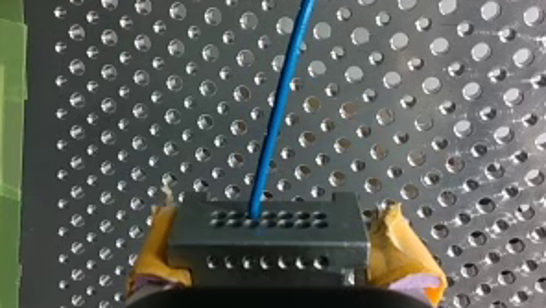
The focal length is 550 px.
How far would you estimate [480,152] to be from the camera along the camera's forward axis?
0.295 m

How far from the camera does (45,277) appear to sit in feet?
1.245

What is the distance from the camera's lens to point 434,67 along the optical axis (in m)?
0.285

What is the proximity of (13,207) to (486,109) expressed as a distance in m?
0.297

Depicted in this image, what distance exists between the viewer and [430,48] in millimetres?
283

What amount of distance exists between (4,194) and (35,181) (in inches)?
1.06

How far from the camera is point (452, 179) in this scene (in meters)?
0.302

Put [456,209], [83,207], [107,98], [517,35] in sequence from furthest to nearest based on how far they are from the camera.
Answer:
1. [83,207]
2. [107,98]
3. [456,209]
4. [517,35]

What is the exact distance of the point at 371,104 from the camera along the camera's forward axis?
11.72 inches

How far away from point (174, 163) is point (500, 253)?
19.3 cm

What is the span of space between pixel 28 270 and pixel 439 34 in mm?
304

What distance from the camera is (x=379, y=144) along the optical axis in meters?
0.305

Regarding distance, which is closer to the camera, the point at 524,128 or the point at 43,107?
the point at 524,128

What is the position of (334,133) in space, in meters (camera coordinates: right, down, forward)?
(0.034, -0.011, 0.307)

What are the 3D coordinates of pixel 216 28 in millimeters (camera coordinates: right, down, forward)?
(-31, -68, 302)

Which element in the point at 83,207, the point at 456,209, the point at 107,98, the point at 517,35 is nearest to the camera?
the point at 517,35

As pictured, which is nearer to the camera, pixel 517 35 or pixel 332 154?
pixel 517 35

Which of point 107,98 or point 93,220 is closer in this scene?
point 107,98

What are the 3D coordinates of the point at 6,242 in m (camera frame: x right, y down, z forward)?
(-0.180, 0.060, 0.377)

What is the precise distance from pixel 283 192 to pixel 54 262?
0.168m

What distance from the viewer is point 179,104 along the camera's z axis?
32.0cm

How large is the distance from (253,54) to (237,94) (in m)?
0.025

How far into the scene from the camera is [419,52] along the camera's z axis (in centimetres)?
28.4
